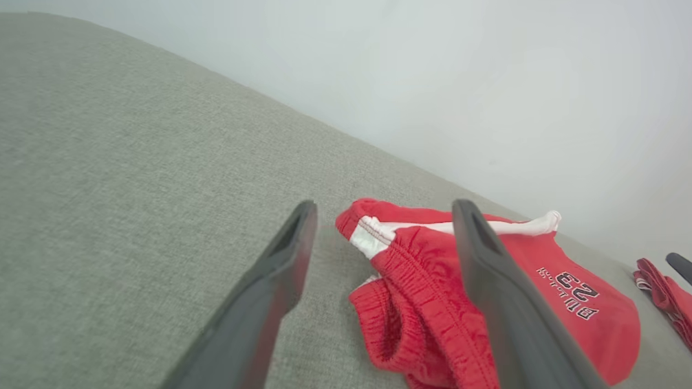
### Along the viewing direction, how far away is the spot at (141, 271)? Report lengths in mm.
168 millimeters

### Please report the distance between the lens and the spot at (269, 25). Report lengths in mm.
481 millimeters

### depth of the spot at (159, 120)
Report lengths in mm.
259 millimeters

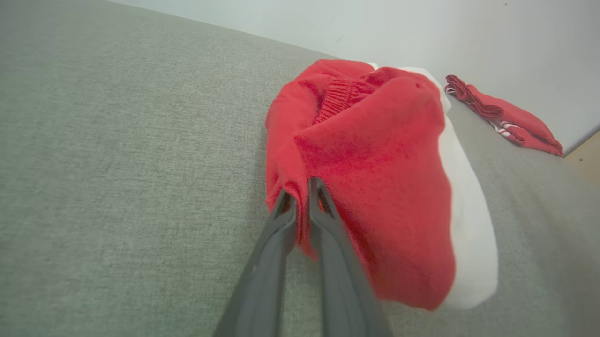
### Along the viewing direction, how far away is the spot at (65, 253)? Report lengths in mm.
103 millimeters

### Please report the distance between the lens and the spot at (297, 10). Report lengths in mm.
503 millimeters

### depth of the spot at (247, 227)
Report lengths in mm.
136 millimeters

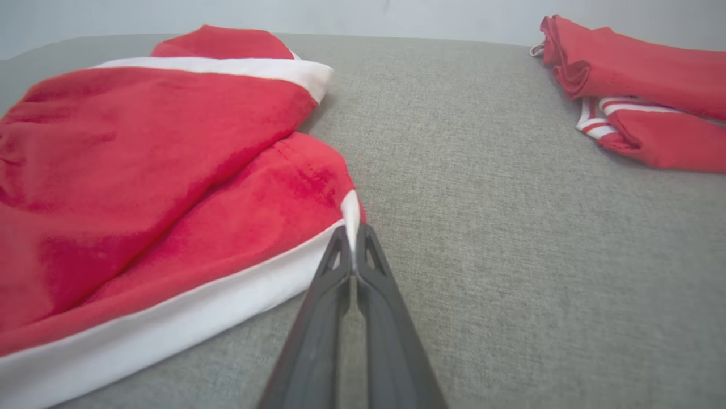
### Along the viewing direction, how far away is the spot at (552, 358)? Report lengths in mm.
98 millimeters

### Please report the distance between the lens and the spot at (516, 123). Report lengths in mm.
178 millimeters

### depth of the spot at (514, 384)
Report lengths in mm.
94 millimeters

